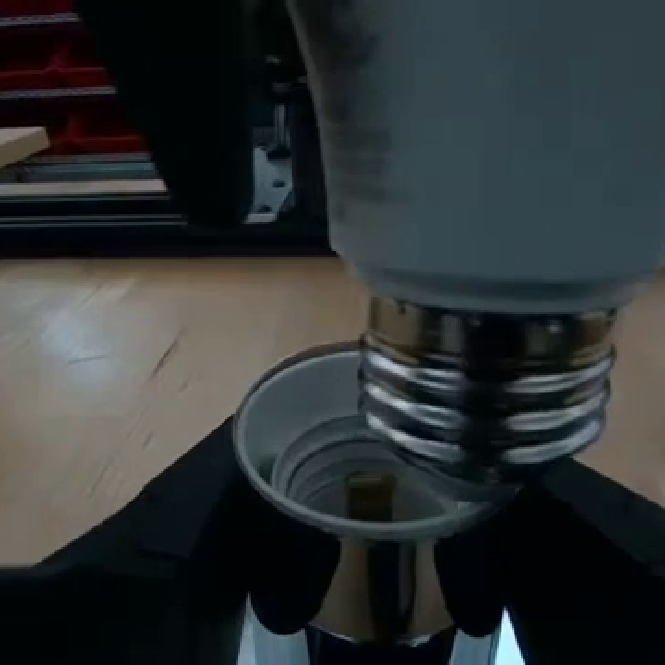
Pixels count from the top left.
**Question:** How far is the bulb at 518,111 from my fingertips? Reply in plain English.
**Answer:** The bulb at 518,111 lies roughly 74 millimetres from the fingertips.

